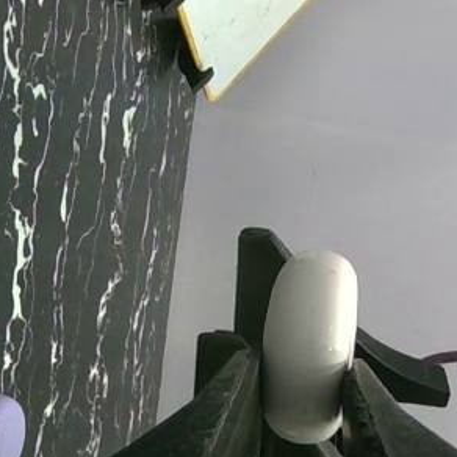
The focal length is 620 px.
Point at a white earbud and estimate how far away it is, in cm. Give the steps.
Location: (310, 327)
Edge pixels: (299, 443), (318, 250)
Size in pixels = sqrt((318 - 299)**2 + (443 - 250)**2) = 194 px
Actual size ~ 4.7 cm
Depth = focal length * actual size / size in pixels = 620 * 4.7 / 194 = 15.0 cm
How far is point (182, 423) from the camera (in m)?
0.10
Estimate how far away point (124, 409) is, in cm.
60.9
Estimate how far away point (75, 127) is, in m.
0.40
